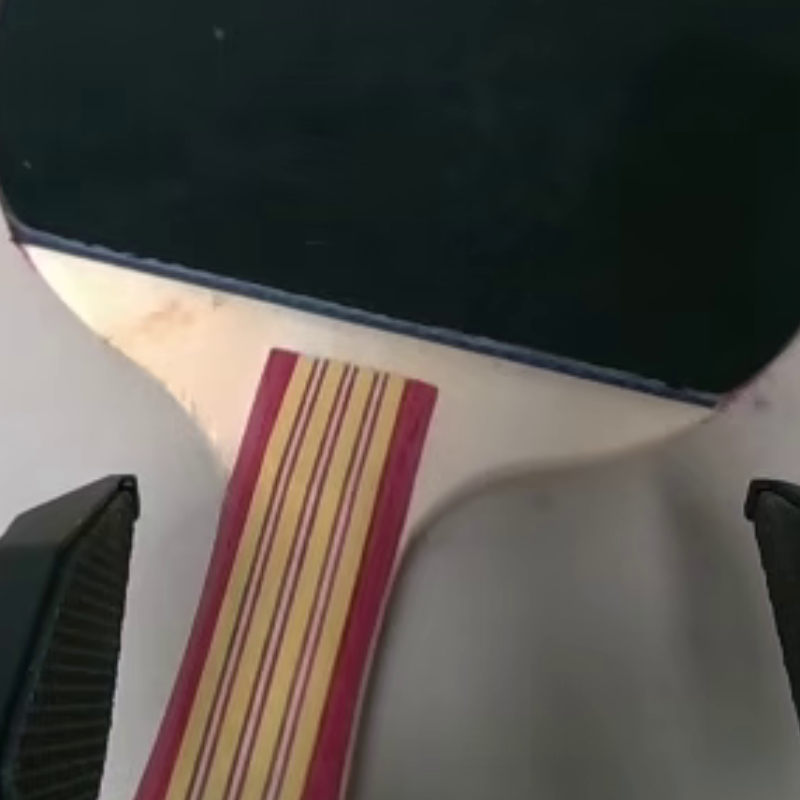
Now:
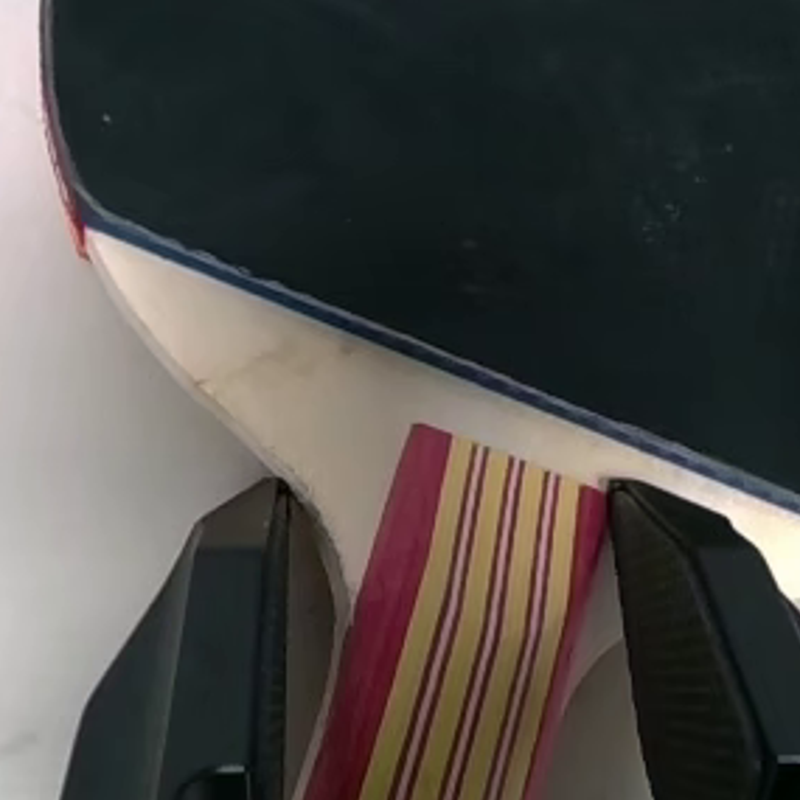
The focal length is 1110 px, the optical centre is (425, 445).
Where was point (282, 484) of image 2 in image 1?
hidden
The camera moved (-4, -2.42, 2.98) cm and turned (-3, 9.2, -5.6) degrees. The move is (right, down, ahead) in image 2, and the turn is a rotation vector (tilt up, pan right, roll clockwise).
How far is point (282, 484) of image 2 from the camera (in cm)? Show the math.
In image 1: hidden, so can't triangulate
Depth ≈ 13.7 cm
